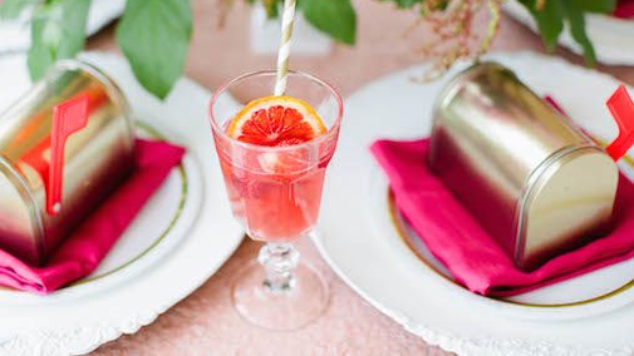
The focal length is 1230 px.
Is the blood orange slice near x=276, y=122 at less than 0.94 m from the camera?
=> yes
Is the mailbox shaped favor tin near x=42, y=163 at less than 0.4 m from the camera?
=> no
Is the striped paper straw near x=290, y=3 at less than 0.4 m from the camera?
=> no
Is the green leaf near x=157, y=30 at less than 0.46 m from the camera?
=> no
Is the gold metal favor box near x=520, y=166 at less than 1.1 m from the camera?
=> yes
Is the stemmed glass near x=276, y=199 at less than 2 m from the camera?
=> yes
